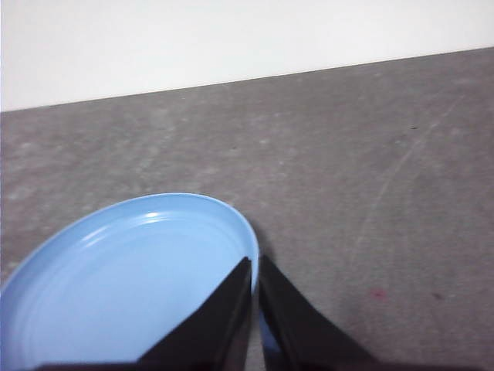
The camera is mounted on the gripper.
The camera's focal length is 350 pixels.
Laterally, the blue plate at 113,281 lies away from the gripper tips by 4.4 in left.
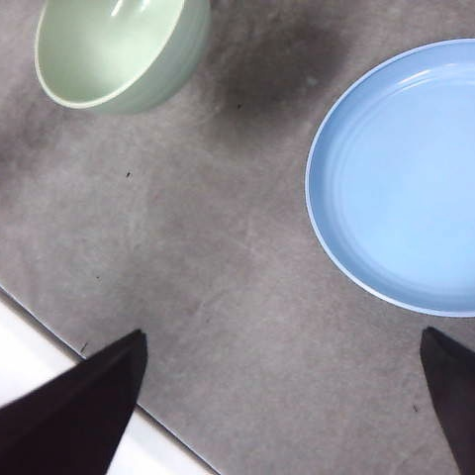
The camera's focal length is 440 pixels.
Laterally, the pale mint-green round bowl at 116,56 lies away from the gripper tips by 4.9 in left.
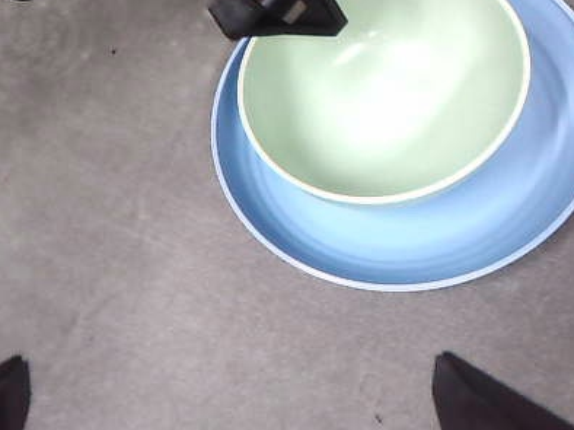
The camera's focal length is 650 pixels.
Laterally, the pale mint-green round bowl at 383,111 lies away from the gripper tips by 3.3 in right.
